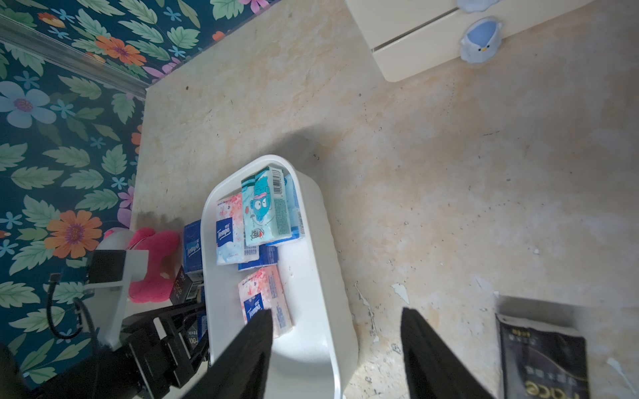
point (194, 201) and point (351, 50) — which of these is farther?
point (194, 201)

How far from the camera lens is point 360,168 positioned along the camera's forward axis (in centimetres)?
25.5

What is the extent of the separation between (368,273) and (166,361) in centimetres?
22.5

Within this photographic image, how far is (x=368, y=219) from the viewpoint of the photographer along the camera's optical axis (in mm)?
244

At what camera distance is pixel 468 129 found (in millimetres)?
207

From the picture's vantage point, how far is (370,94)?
26.0 cm

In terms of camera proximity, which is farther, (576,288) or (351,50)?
(351,50)

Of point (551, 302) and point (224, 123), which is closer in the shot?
point (551, 302)

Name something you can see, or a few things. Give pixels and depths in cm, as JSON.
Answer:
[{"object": "light blue cartoon packet", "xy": [266, 207], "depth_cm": 23.5}]

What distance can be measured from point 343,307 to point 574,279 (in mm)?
180

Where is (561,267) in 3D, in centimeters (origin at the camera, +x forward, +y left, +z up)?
(16.5, -17.4, -5.0)

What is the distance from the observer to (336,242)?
25.8cm

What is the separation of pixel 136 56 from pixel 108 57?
0.077 m

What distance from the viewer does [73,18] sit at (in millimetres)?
448

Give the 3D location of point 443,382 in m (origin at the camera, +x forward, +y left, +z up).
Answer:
(0.061, -0.032, -0.047)

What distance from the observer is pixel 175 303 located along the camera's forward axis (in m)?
0.365

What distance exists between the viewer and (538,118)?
0.599 feet

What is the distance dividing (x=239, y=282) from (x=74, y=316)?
0.540 metres
